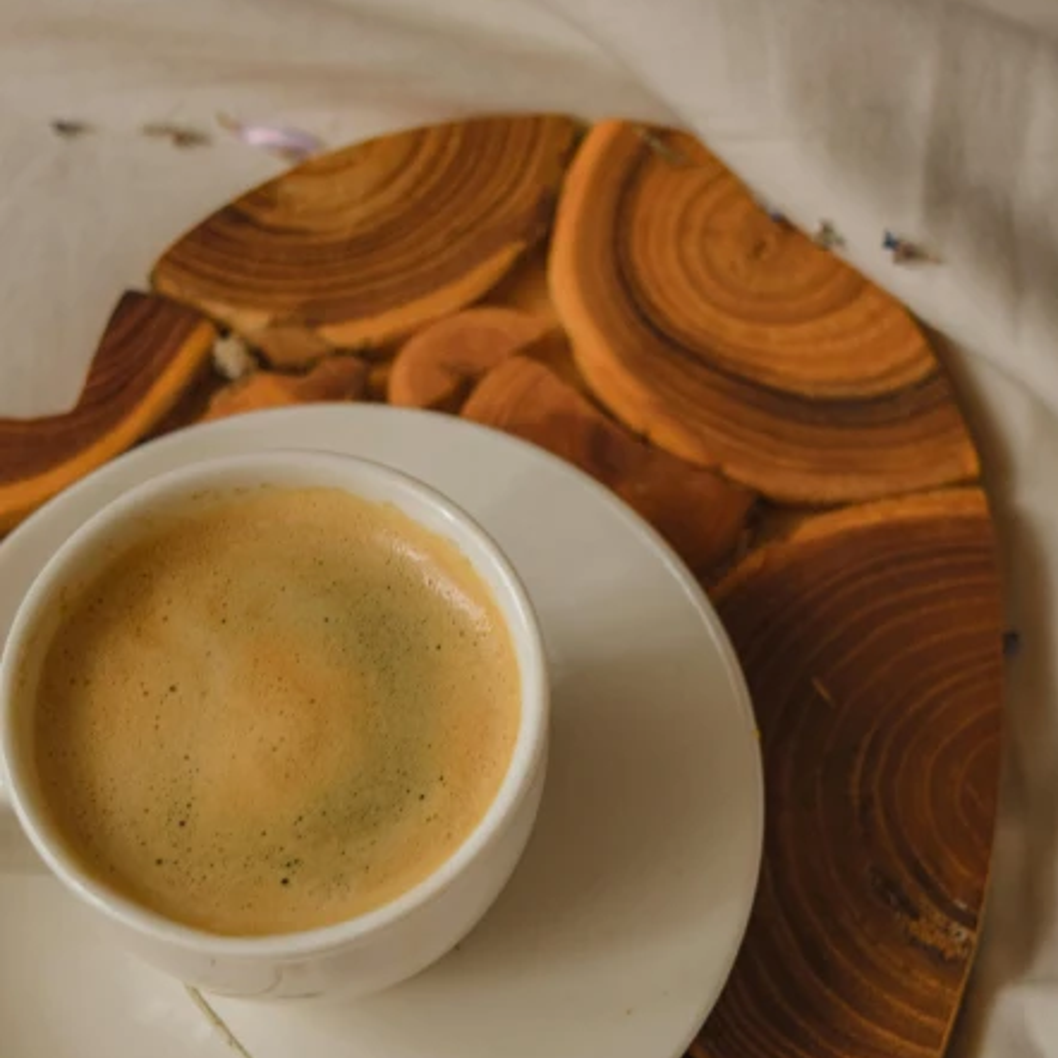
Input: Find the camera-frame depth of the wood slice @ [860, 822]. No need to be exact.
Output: 476 mm
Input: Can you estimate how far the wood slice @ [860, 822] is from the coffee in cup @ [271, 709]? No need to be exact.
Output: 101 mm
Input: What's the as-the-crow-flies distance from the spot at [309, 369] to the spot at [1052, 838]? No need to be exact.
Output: 154 mm
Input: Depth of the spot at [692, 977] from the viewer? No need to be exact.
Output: 444 mm
